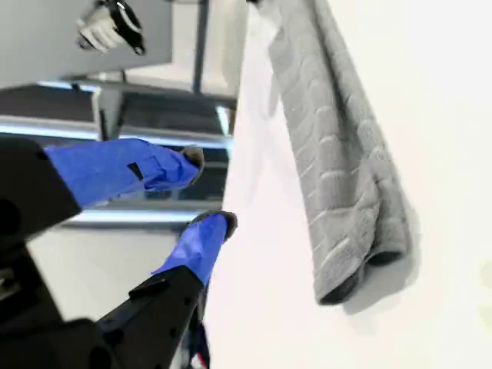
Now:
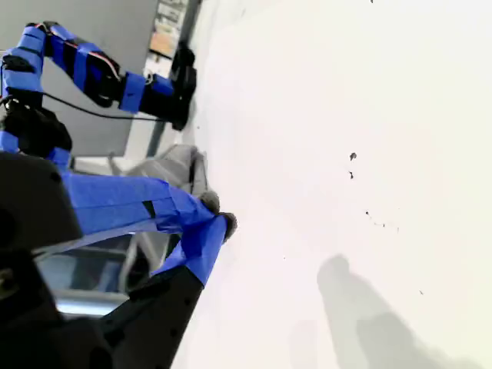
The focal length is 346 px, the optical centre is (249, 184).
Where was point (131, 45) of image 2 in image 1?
out of view
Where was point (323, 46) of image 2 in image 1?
out of view
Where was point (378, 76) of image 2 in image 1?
out of view
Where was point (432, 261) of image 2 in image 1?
out of view
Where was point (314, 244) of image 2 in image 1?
out of view
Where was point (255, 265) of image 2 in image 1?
[475, 154]
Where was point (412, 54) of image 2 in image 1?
out of view
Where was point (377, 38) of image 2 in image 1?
out of view
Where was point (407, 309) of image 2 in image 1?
out of view
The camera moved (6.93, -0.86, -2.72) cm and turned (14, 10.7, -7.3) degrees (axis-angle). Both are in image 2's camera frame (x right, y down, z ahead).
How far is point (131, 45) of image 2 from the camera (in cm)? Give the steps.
In image 1: out of view, so can't triangulate
Depth by eye ≈ 69.6 cm
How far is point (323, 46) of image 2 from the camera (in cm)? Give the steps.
In image 1: out of view, so can't triangulate
Depth by eye ≈ 18.9 cm
